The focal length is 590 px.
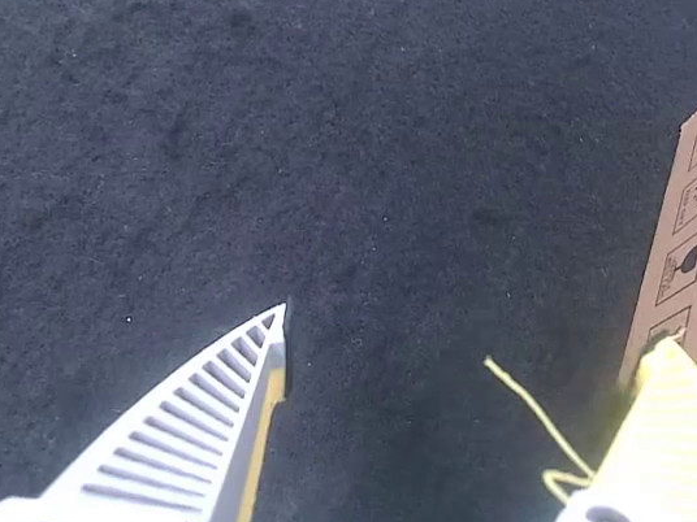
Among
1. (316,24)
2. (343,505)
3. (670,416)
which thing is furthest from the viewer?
(316,24)

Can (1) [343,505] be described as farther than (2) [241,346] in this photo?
Yes

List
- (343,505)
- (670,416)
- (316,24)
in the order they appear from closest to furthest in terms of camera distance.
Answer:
(670,416) → (343,505) → (316,24)

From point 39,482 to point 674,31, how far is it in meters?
0.323

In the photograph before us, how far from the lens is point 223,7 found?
0.249 m

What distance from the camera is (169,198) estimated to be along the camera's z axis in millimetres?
211

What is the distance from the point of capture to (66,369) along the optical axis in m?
0.185

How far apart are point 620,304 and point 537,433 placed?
0.060m

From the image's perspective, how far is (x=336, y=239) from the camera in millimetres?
214

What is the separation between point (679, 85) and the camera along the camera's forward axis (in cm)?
26.9

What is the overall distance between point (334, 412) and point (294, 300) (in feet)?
0.129

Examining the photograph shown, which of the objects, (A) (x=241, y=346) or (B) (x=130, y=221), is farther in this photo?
(B) (x=130, y=221)

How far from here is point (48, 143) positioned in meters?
0.214

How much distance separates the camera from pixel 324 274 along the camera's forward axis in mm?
208

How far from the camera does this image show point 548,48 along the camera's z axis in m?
0.268

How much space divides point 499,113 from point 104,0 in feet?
0.559

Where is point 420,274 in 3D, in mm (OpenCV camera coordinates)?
(26, 5, 213)

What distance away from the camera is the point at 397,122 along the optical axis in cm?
23.9

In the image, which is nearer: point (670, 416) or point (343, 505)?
point (670, 416)

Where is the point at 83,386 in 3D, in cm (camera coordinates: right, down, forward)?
(-8.0, 3.8, 18.3)

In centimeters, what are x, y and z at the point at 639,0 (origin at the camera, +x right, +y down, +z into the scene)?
(14.6, -13.1, 29.1)

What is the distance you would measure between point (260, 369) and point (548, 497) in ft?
0.390

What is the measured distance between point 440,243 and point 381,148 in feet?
0.149
